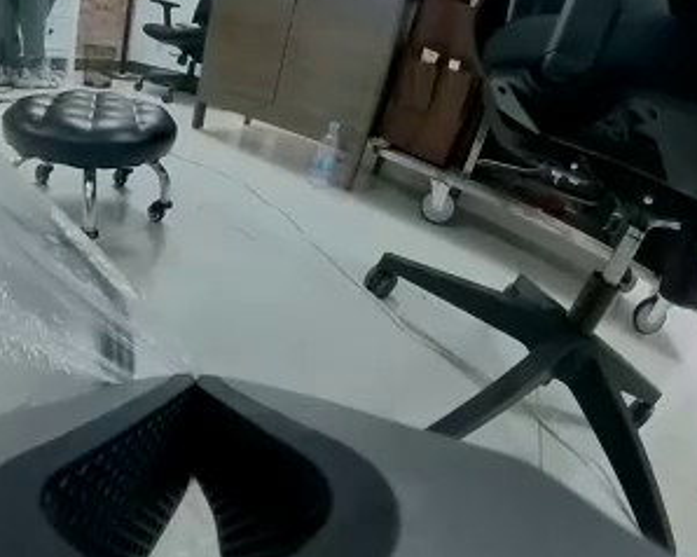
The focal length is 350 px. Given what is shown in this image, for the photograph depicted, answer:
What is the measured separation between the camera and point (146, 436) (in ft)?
0.256

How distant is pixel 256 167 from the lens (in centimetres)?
117.3

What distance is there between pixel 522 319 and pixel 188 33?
2.102m

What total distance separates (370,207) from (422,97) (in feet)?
1.310

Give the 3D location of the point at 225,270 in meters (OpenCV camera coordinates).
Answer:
(-0.223, -0.011, 0.633)

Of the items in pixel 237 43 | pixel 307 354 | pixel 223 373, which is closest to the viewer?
pixel 223 373

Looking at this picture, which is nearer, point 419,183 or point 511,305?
point 511,305

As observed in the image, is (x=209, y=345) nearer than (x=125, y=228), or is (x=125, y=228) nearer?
(x=209, y=345)

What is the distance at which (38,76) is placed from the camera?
1255 millimetres

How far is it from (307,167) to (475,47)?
0.975 metres

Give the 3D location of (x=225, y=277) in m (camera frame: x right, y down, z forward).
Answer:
(-0.216, 0.002, 0.616)

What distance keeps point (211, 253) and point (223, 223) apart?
0.452ft

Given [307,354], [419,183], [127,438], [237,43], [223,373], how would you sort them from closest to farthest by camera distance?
[127,438] < [223,373] < [307,354] < [237,43] < [419,183]

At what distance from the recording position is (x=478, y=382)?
0.657 meters

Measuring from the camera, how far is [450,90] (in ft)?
3.520

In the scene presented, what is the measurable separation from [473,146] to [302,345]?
0.872m

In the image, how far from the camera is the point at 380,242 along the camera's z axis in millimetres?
999

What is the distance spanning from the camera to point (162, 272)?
0.551 m

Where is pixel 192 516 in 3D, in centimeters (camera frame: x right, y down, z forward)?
(-12.9, 23.9, 30.1)

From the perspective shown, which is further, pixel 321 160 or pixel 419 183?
pixel 419 183

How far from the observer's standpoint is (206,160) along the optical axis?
1.081 metres

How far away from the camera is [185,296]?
0.534 m

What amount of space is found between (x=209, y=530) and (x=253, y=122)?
1932mm
